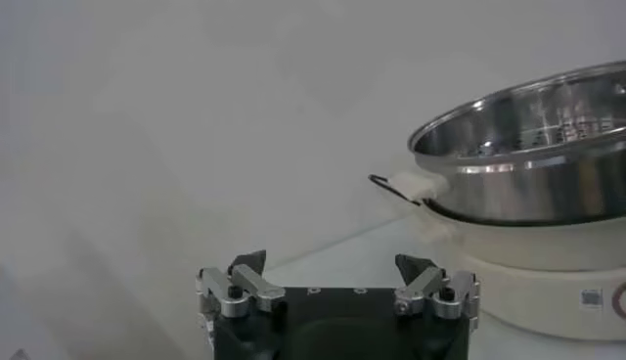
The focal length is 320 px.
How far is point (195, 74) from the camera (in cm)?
57.1
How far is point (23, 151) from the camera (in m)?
0.56
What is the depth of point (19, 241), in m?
0.59
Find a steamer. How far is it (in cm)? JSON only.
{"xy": [528, 157], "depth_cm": 28.5}
